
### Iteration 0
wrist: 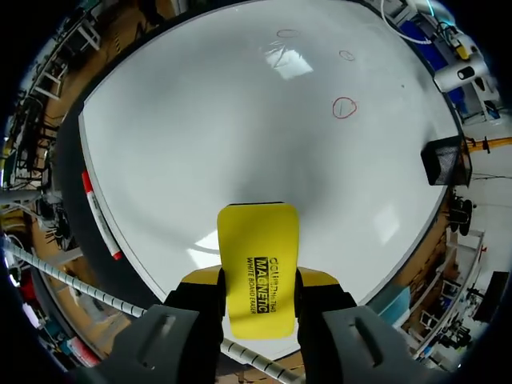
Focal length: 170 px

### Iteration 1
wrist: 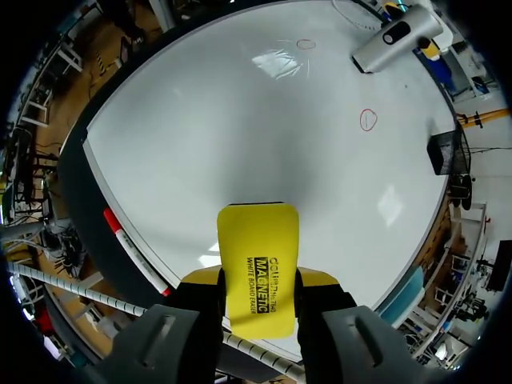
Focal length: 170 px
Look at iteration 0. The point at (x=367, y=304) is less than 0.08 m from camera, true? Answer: no

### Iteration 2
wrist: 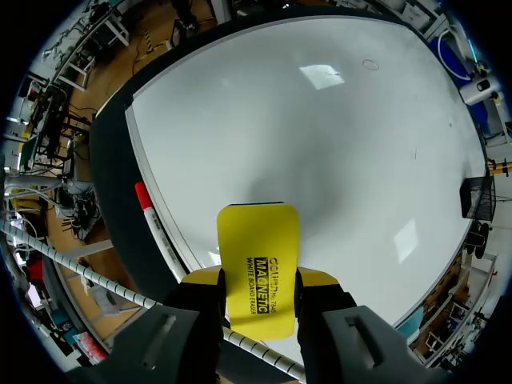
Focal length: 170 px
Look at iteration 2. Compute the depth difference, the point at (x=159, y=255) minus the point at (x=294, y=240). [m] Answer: The gap is 0.086 m.
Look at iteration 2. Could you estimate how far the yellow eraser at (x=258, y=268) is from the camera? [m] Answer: I'd say 0.089 m.

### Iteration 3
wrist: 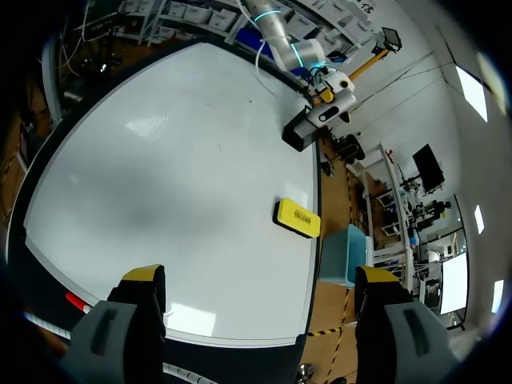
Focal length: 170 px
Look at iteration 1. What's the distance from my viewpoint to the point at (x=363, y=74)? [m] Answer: Depth: 0.193 m.
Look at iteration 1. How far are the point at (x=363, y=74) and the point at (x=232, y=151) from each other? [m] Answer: Just about 0.261 m.
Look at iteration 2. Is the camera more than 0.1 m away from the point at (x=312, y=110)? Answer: yes
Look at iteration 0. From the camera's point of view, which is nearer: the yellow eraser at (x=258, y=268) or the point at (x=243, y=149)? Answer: Should be the yellow eraser at (x=258, y=268).
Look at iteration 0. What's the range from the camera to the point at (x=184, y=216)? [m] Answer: Approximately 0.170 m.
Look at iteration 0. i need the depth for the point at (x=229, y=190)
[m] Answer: It's about 0.174 m away.
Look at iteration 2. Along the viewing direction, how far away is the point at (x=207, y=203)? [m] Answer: The camera is 0.175 m from the point at (x=207, y=203).
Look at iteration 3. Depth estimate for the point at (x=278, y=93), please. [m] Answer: 0.556 m, roughly.
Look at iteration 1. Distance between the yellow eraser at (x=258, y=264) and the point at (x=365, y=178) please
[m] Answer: Best guess: 0.186 m.
